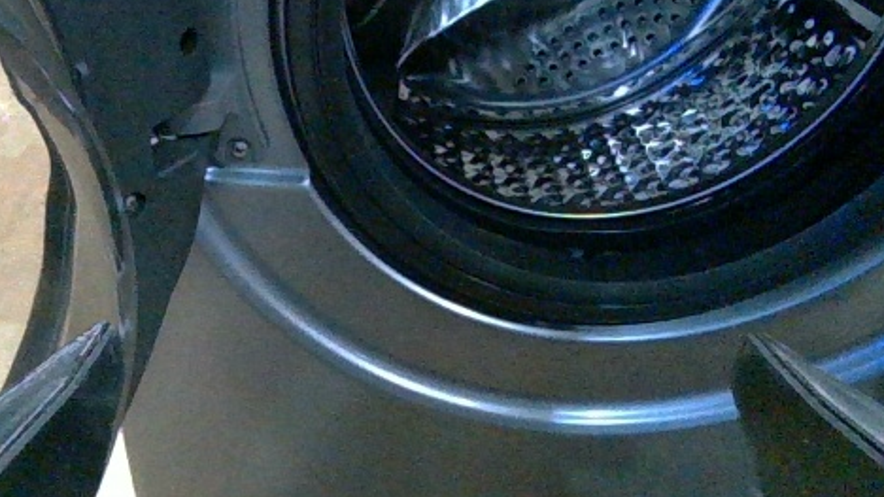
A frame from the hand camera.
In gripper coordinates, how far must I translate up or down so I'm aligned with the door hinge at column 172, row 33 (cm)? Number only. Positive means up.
-2.7
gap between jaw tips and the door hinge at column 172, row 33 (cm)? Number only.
25.3
